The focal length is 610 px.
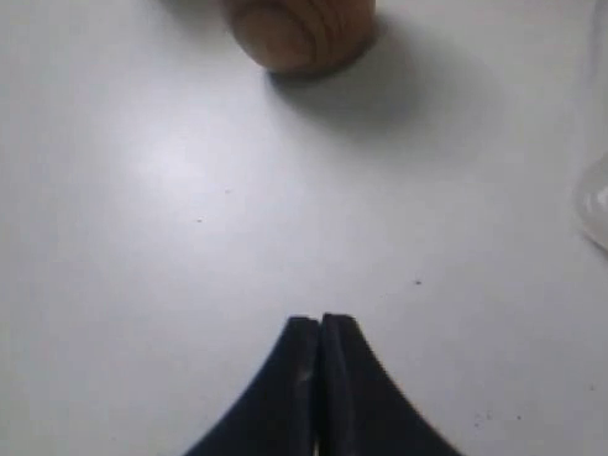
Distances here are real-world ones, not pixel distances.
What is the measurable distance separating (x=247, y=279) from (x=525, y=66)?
15.8 centimetres

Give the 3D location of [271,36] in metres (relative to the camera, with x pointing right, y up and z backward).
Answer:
(-0.015, 0.087, -0.273)

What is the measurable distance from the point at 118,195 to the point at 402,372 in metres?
0.17

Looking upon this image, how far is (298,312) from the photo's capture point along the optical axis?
0.24 meters

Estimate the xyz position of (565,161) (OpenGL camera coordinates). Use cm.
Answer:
(10.6, 2.7, -24.3)

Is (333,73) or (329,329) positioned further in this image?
(333,73)

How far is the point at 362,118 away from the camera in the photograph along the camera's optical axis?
285 millimetres

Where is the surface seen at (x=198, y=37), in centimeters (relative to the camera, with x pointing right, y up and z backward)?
(-6.1, 11.0, -35.0)

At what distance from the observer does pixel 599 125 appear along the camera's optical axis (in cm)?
24.7

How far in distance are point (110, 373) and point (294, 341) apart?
174mm

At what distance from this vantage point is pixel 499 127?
26.0 centimetres

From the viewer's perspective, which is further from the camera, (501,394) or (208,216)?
(208,216)

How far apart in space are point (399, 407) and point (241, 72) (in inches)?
10.55

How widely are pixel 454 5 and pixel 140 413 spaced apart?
0.24 meters

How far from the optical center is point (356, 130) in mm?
283

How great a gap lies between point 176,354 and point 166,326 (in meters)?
0.01

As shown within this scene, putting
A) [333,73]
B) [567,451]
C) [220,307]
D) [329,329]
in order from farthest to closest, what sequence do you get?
[333,73] > [220,307] > [567,451] > [329,329]

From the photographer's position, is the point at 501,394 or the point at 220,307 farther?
the point at 220,307

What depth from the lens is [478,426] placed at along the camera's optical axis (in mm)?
204

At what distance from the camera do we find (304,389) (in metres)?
0.09

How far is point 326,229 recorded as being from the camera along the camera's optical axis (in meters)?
0.26

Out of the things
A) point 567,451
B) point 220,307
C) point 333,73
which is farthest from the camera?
point 333,73

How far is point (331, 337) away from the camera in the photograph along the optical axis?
4.16 inches
